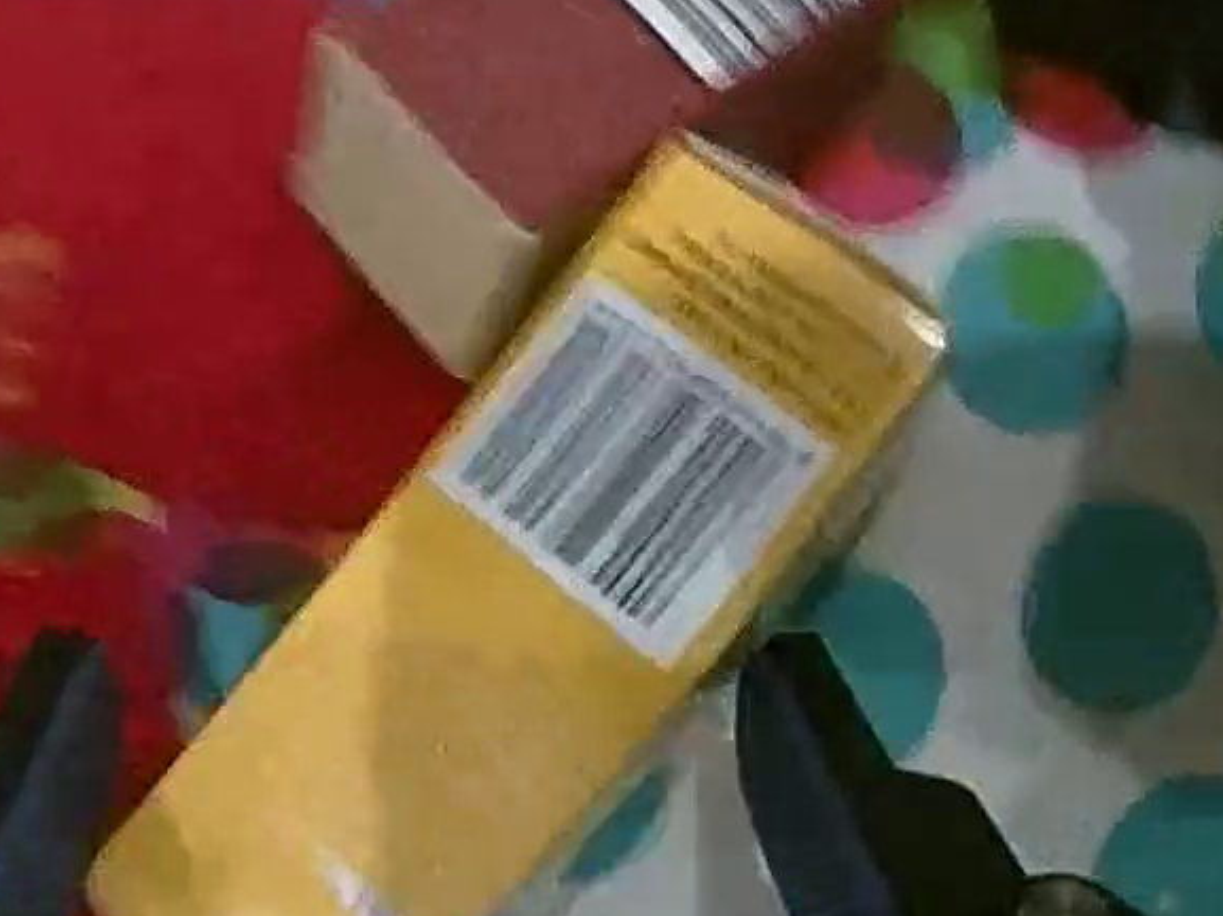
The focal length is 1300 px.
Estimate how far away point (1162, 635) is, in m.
0.128
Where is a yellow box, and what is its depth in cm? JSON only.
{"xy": [687, 425], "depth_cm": 10.2}
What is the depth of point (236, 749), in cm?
10.4
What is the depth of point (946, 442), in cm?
14.2
